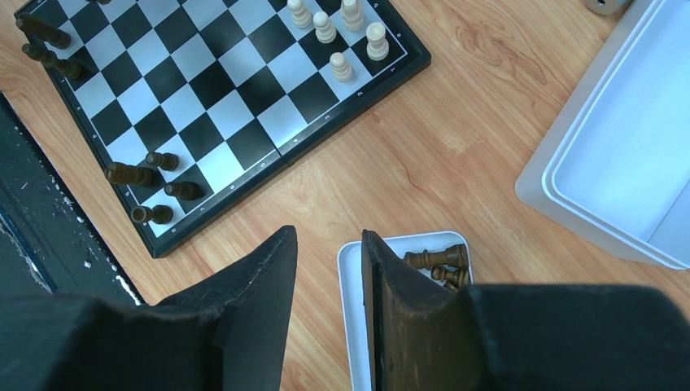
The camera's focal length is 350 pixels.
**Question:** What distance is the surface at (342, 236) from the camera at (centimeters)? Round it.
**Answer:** 29 cm

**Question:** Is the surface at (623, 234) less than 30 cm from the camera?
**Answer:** yes

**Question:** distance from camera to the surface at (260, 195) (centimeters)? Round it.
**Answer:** 30 cm

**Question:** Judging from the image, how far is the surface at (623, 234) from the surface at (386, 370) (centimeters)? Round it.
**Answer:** 21 cm

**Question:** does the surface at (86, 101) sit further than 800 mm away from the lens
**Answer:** no

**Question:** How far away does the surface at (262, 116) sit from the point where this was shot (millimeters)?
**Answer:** 288 mm

